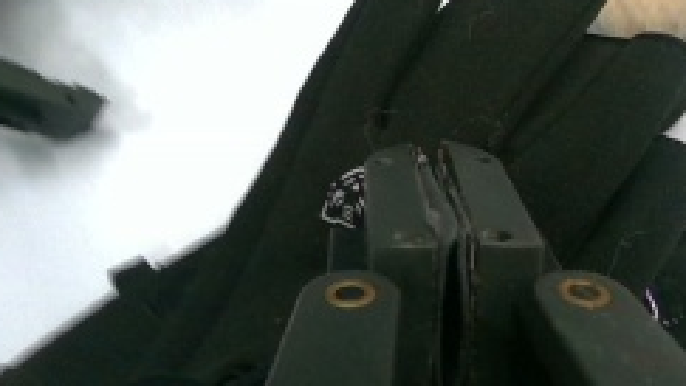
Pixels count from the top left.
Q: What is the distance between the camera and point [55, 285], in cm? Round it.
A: 19 centimeters
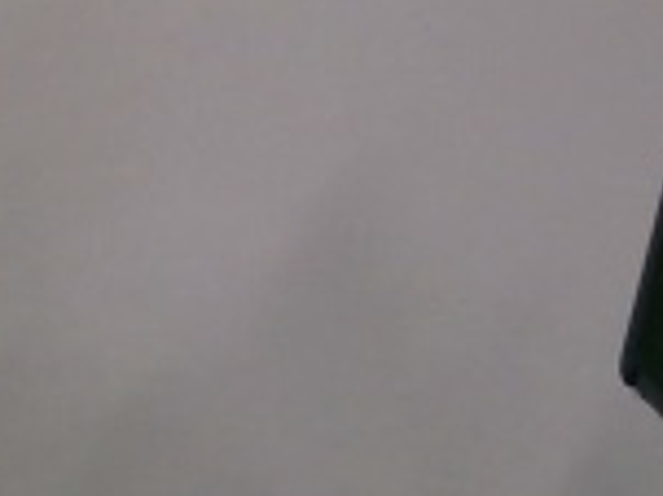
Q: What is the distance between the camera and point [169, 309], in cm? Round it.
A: 14 centimeters
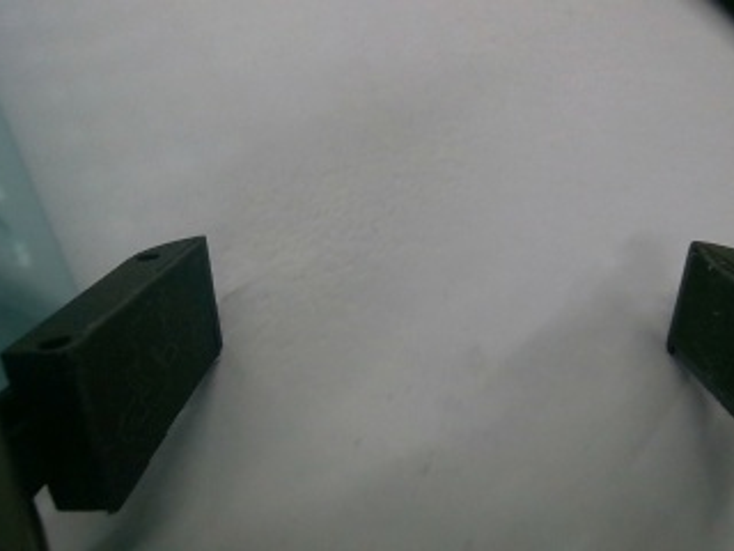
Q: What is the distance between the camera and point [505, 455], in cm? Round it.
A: 9 centimeters
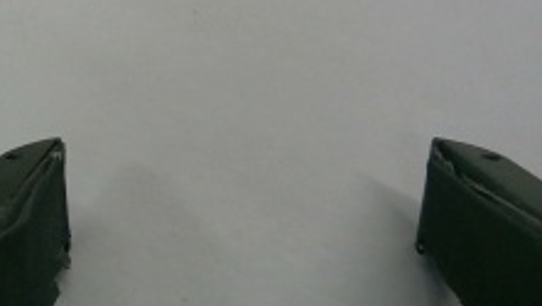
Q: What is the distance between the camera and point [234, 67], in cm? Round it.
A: 13 centimeters
